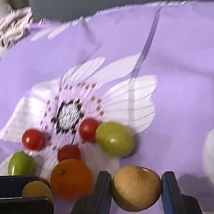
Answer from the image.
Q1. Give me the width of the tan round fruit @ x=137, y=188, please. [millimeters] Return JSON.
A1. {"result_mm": 24}

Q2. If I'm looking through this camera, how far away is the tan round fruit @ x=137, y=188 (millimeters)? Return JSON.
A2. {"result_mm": 107}

